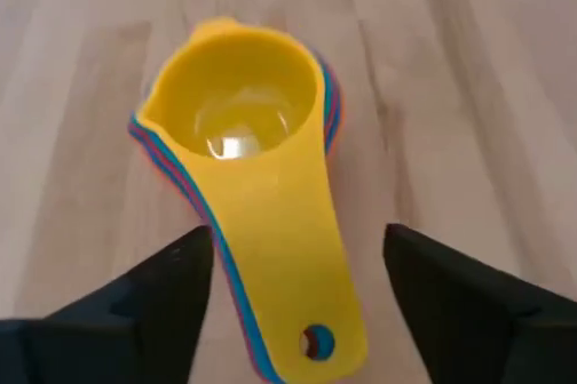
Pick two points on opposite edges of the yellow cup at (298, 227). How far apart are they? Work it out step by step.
Actual size ≈ 13.3 cm
Edge pixels: (195, 33), (365, 354)
Size in the image = √((365 - 195)² + (354 - 33)²) = 363 px
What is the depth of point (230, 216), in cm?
11.7
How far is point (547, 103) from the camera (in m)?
0.197
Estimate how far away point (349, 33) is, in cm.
23.3
